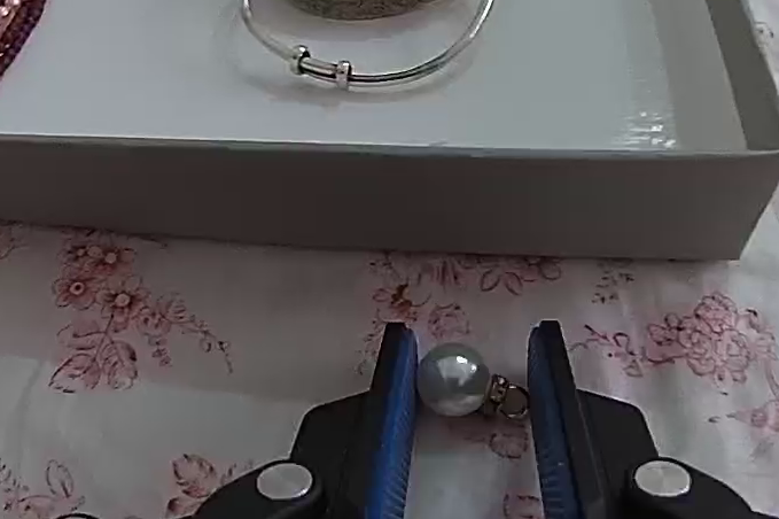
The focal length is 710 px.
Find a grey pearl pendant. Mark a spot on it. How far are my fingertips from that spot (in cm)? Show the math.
Where the fingertips would meet: at (479, 363), depth ≈ 12.9 cm
Grey pearl pendant: at (452, 373), depth ≈ 11.8 cm
Ahead = object depth - fingertip depth = 11.8 - 12.9 = -1.1 cm
Right of the fingertips ≈ -0.5 cm
Down from the fingertips ≈ -0.2 cm
Total distance = √(ahead² + right² + down²) = √((-1.1)² + (-0.5)² + (-0.2)²) = 1.2 cm
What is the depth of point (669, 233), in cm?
13.4
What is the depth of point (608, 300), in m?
0.139
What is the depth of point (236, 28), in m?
0.189
